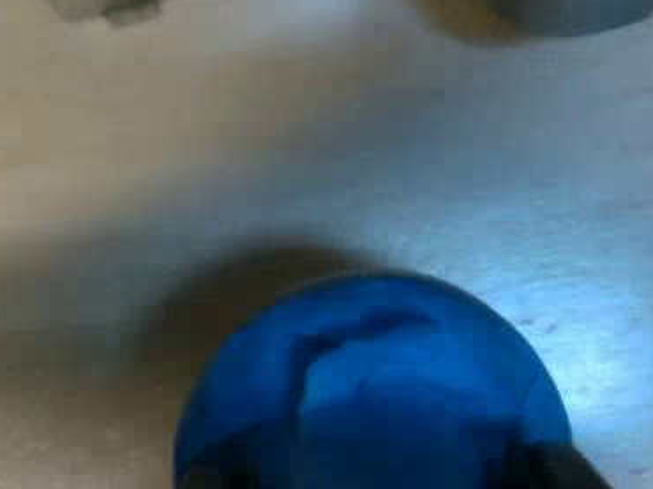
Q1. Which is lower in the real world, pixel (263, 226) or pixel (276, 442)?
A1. pixel (263, 226)

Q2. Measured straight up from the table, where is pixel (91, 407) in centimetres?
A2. approximately 0.0 centimeters

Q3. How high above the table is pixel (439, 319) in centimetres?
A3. approximately 4.8 centimeters

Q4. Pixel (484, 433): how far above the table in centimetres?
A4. approximately 5.7 centimeters

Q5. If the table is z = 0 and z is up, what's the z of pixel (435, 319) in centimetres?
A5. approximately 4.8 centimeters

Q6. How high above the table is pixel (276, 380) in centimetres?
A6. approximately 5.2 centimeters

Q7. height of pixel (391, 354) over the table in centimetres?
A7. approximately 5.3 centimeters

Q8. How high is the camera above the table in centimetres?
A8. approximately 17.1 centimeters

